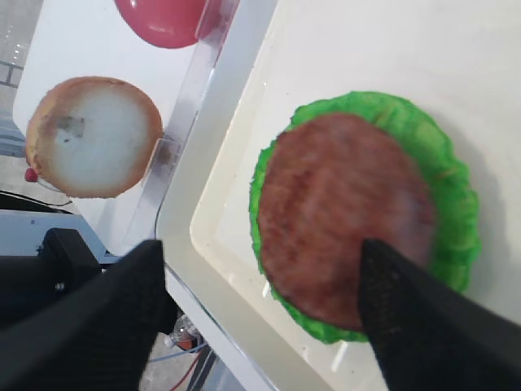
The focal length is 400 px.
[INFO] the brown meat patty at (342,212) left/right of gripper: Right.
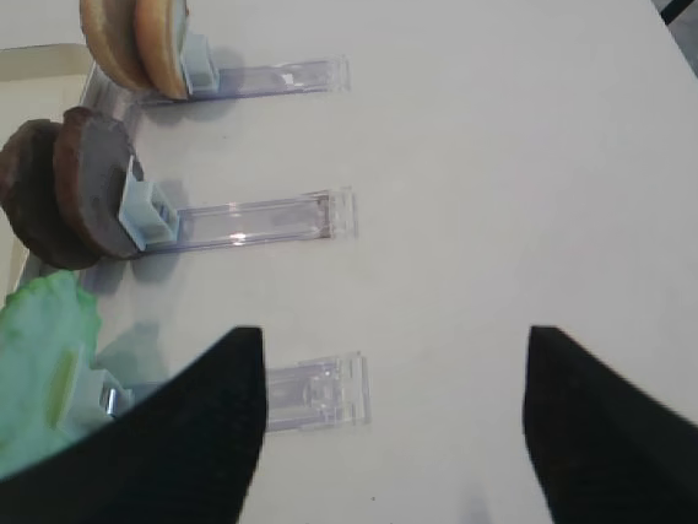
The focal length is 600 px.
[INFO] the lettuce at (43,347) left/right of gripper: Left.
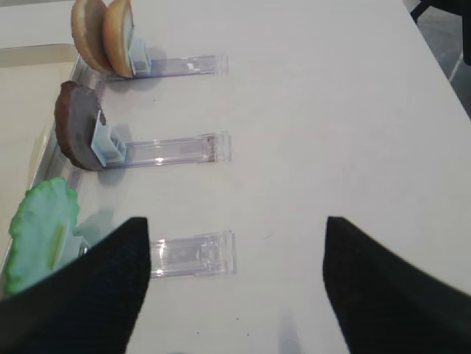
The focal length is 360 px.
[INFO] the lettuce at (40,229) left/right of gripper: Left.
